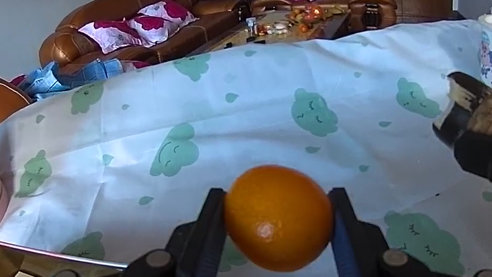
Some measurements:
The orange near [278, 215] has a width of four centimetres.
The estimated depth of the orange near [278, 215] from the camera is ten centimetres.
